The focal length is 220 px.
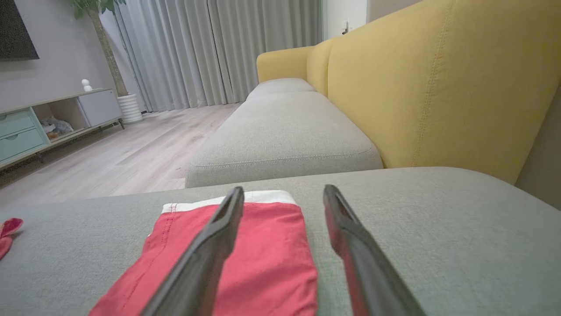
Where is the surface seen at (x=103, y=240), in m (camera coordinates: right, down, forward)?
(-0.232, 0.084, 0.276)

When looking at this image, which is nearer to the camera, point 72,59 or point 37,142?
point 37,142

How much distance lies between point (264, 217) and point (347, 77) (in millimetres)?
921

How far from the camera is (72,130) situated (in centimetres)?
209.8

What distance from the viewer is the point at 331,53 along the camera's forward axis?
1.345m

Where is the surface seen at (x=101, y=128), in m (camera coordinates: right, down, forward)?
(-2.274, -0.603, 2.679)

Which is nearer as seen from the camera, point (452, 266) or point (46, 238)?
point (452, 266)

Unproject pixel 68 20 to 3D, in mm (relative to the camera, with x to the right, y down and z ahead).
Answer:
(-2362, -1727, 2235)

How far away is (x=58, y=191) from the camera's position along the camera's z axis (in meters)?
1.289

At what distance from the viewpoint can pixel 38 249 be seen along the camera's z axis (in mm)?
273

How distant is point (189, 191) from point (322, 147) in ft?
1.186

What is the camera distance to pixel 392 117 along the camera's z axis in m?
0.553

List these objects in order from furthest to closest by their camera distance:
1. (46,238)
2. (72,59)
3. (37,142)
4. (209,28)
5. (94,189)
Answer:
(209,28)
(72,59)
(37,142)
(94,189)
(46,238)

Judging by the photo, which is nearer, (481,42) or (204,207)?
(204,207)

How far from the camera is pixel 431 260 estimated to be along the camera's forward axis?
208mm

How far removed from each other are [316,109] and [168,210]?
795 millimetres

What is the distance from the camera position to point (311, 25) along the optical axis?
9.862ft

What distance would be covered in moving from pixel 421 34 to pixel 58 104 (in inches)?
117.59

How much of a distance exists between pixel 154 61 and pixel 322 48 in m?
2.891

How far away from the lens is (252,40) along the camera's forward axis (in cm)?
308.2

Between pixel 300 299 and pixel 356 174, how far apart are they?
0.934 feet

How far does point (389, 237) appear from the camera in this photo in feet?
0.781

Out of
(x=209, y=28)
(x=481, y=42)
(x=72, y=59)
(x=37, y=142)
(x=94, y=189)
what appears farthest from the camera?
(x=209, y=28)
